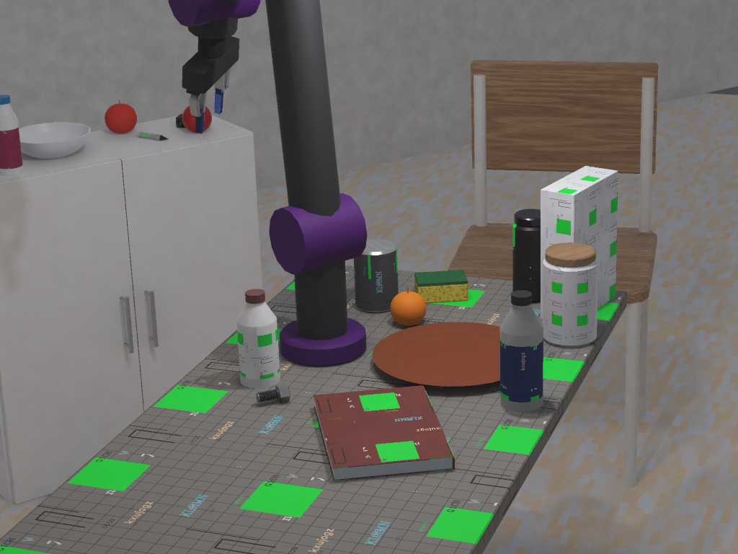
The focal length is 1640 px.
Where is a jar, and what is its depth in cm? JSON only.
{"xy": [570, 294], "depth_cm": 257.5}
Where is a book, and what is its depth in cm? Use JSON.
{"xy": [382, 433], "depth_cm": 229.8}
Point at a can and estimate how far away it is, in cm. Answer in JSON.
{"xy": [376, 276], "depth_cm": 275.4}
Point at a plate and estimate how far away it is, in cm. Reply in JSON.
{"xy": [442, 354], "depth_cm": 259.4}
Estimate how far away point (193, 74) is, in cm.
264.9
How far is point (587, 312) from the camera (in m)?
2.59
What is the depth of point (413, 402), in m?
2.39
